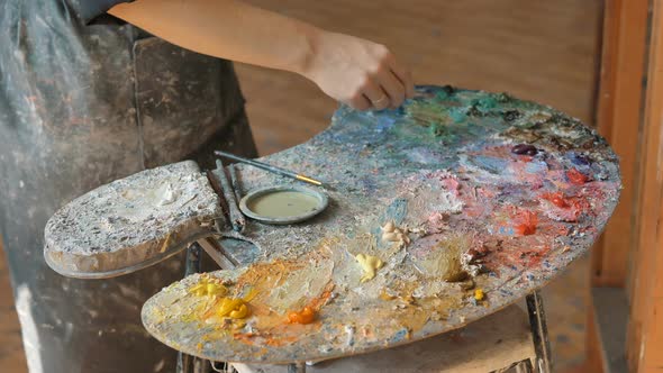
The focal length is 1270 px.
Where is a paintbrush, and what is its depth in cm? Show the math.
Pixel: (270, 167)
Opposite edges: (215, 151), (323, 185)
Size in pixels = sqrt((323 - 215)^2 + (185 - 151)^2) = 113 px
Actual size ≈ 15.4 cm
Depth = focal length * actual size / size in pixels = 1270 * 15.4 / 113 = 173.1 cm
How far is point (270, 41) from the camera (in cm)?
172.0
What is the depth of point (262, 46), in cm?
171.6
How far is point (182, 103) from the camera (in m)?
1.93
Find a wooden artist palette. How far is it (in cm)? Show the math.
Pixel: (402, 230)
Opposite edges: (155, 334), (605, 145)
Size in pixels = sqrt((605 - 155)^2 + (334 - 145)^2) = 488 px
Actual size ≈ 61.4 cm
Depth = focal length * actual size / size in pixels = 1270 * 61.4 / 488 = 159.8 cm
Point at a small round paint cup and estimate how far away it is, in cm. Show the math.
Pixel: (282, 203)
Opposite edges: (239, 206), (327, 202)
Size in pixels = sqrt((327 - 239)^2 + (206 - 202)^2) = 88 px
Actual size ≈ 11.5 cm
Depth = focal length * actual size / size in pixels = 1270 * 11.5 / 88 = 166.0 cm
